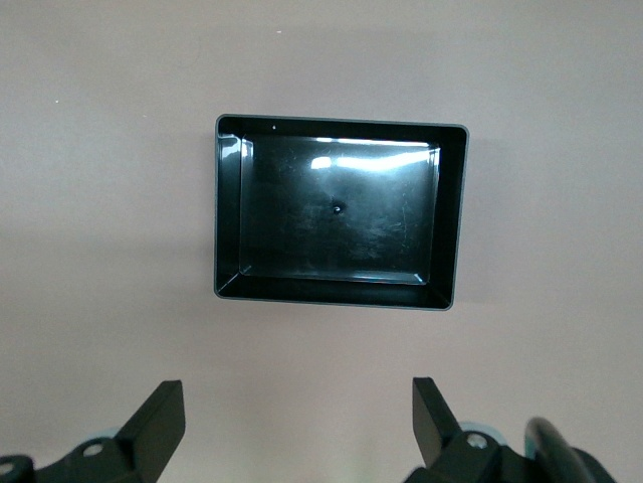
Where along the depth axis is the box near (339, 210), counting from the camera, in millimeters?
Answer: It's about 603 mm away.
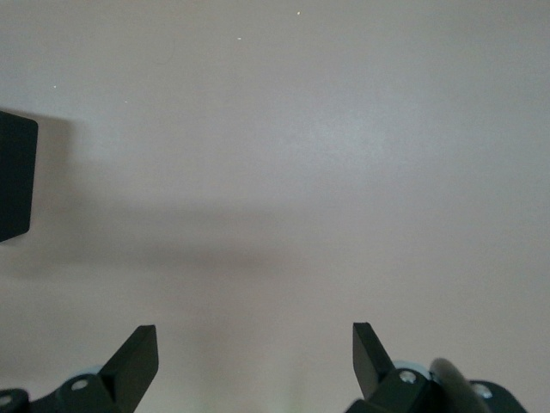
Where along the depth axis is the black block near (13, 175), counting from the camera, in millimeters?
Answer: It's about 586 mm away.
